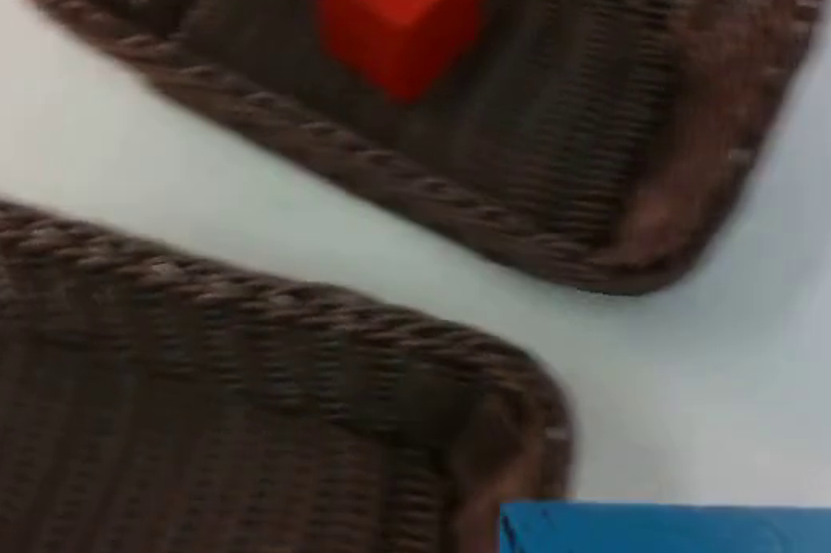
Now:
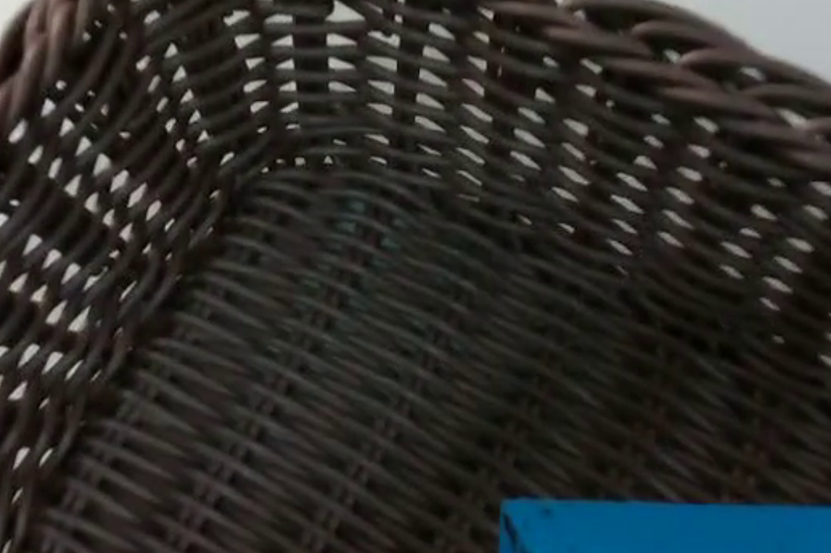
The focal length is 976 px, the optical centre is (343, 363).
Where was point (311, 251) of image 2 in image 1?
out of view
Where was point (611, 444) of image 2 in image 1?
[134, 434]
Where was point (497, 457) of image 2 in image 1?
[75, 456]
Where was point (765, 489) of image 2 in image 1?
[214, 437]
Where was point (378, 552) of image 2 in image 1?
[17, 522]
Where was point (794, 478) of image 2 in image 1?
[227, 427]
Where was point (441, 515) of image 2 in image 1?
[49, 494]
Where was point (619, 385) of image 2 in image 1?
[134, 403]
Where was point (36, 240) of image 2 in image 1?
out of view
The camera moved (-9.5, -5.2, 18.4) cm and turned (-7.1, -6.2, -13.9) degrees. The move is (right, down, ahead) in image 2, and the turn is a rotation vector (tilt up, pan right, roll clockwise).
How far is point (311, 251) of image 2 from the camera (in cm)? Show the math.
In image 1: out of view, so can't triangulate
Estimated depth ≈ 21.8 cm
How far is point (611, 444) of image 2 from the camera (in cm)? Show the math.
In image 1: (134, 434)
Lens distortion: small
With the camera's turn undone = (134, 434) rotated by (7.1, 6.2, 13.9) degrees = (245, 275)
Disparity in x = 245 - 611 = -366 px
Pixels from centre = 245 - 343 = -98 px
Depth = (focal length * move right - pixels from centre * move ahead) / disparity = (976 * (-9.5) - (-98) * 18.4) / (-366) = (-9272 - (-1803.2)) / (-366) = -7468.8 / (-366) = 20.4 cm
